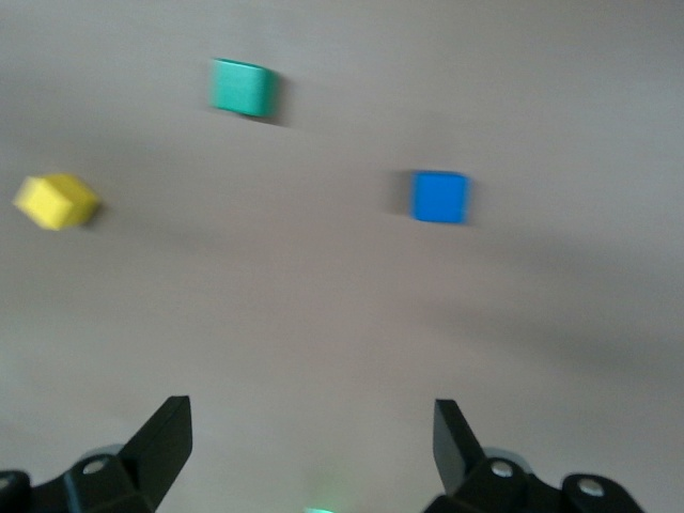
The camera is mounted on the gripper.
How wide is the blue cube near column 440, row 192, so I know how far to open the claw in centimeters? That'd be about 5.4 cm.
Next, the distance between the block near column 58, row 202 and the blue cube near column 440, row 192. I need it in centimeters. 45.4 cm or so.
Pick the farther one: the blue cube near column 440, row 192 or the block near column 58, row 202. I'd go with the block.
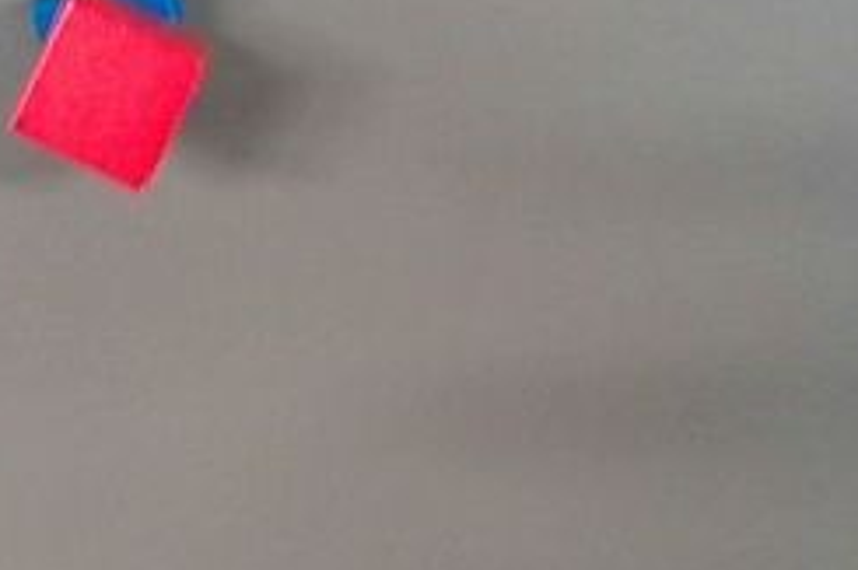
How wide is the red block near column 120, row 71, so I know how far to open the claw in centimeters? That'd be about 4.8 cm.
